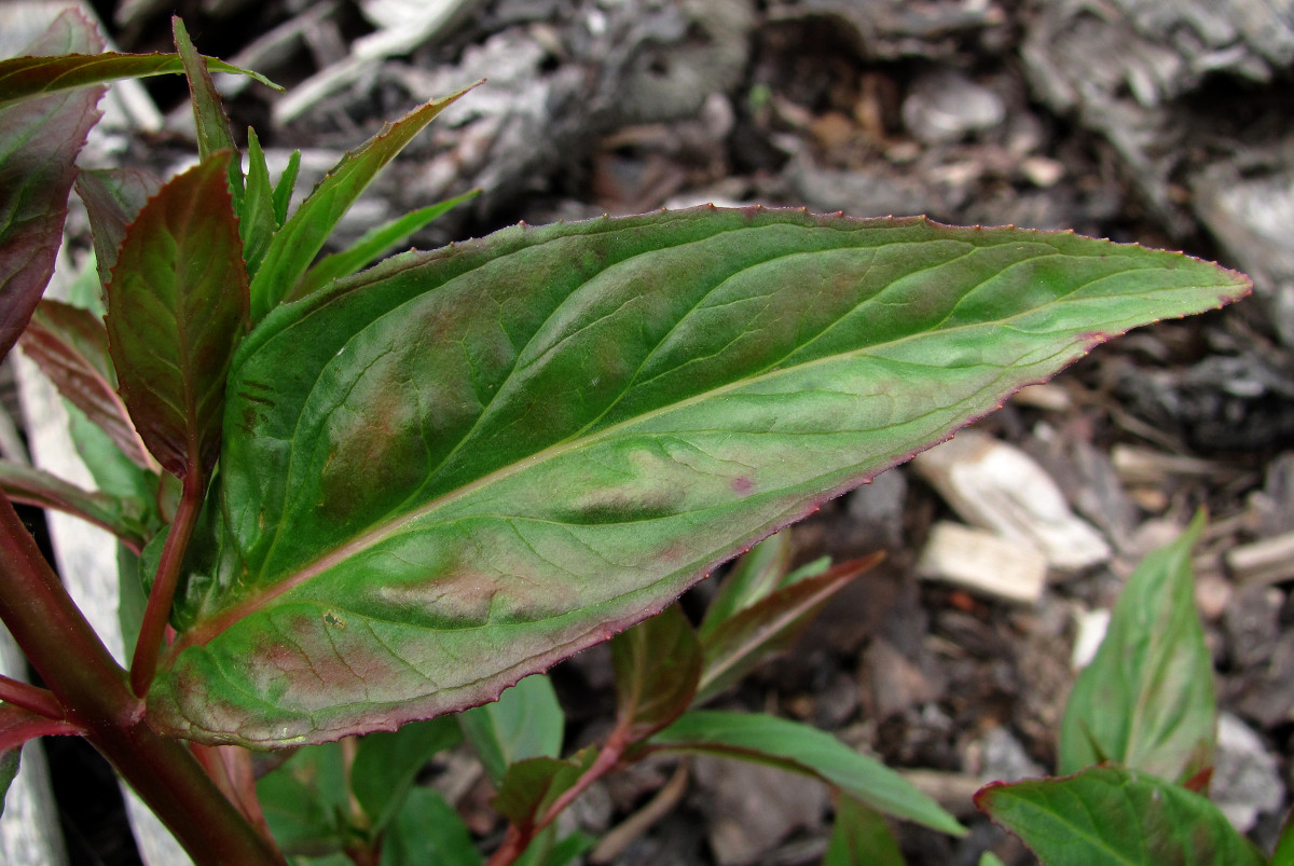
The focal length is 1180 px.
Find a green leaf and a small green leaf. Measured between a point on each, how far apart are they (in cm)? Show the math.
Green leaf: pixel (591, 434), depth ~ 13.5 cm
Small green leaf: pixel (180, 315), depth ~ 12.5 cm
Gap in the image plane ~ 4.5 cm
Depth gap = 13.5 - 12.5 = 1.0 cm
Straight-line distance = sqrt(gap in the image plane**2 + depth gap**2) = sqrt(4.5**2 + 1.0**2) = 4.6 cm
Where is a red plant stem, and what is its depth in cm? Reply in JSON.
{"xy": [164, 583], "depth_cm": 13.3}
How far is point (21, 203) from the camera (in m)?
0.136
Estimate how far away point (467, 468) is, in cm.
13.4
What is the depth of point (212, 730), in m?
0.123
